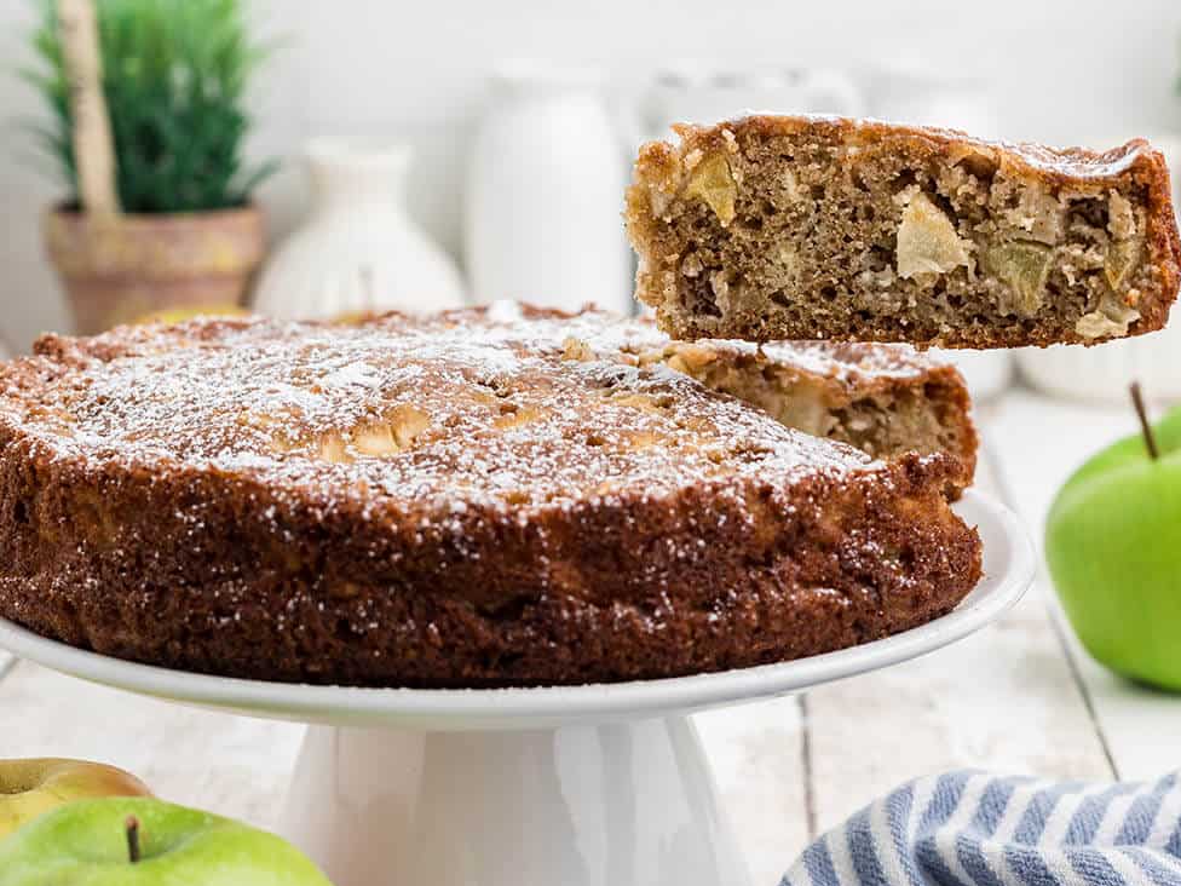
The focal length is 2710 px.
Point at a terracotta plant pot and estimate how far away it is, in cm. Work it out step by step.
Location: (153, 262)
Opposite edges: (57, 270), (260, 253)
Size in pixels = √((260 - 57)² + (270 - 253)²) = 204 px
Real size ≈ 8.2 cm
Distance from the camera = focal length · real size / size in pixels = 2710 · 8.2 / 204 = 108.9 cm
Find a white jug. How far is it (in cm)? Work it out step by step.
Location: (546, 194)
Opposite edges: (540, 65), (554, 304)
Size in pixels = √((554 - 540)² + (304 - 65)²) = 239 px
Real size ≈ 9.8 cm
Distance from the camera = focal length · real size / size in pixels = 2710 · 9.8 / 239 = 111.1 cm
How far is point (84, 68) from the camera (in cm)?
105.6
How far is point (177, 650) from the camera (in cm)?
61.3
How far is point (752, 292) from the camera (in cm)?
67.2
